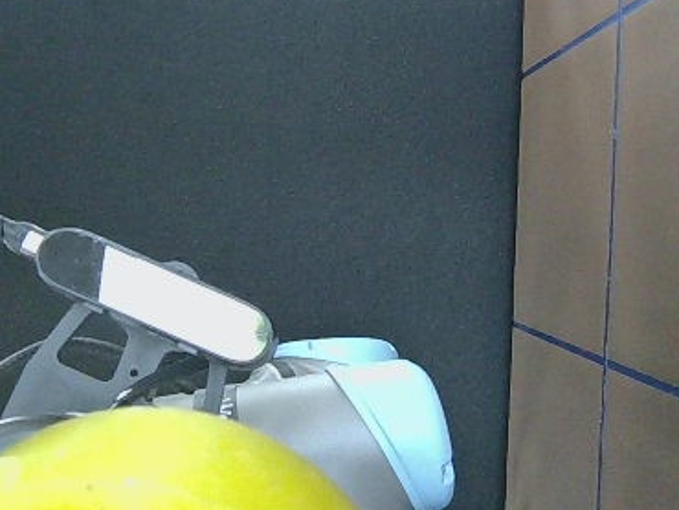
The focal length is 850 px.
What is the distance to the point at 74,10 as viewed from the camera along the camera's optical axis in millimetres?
1316

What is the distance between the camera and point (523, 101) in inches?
53.03

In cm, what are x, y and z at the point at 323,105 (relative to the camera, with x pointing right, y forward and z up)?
(-2.5, 135.2, 23.8)

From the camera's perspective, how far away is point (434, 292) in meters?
1.38

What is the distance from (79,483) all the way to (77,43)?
4.336 ft

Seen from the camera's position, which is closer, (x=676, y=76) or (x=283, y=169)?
(x=676, y=76)

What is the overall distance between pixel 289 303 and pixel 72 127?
440 mm

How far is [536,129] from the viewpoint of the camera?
1277 mm

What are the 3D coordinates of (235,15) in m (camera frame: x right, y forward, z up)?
(-0.163, 1.336, 0.377)

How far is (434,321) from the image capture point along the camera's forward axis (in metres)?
1.38

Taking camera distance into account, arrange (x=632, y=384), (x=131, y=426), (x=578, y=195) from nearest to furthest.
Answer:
(x=131, y=426), (x=632, y=384), (x=578, y=195)

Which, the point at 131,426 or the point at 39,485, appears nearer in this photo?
the point at 39,485

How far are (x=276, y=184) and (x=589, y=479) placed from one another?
2.112ft

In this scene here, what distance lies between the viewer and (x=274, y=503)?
11.0cm

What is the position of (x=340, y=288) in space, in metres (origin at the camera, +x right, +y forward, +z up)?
(0.001, 1.368, -0.055)

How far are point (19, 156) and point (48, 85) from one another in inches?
4.77

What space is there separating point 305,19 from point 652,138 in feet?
2.12

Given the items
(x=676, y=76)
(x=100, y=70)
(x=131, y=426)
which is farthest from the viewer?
(x=100, y=70)

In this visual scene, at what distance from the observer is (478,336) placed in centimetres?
138.3

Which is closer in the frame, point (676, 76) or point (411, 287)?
point (676, 76)

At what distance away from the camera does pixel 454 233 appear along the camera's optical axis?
1374 millimetres

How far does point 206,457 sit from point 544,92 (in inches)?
47.51

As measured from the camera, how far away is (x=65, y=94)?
1.32m
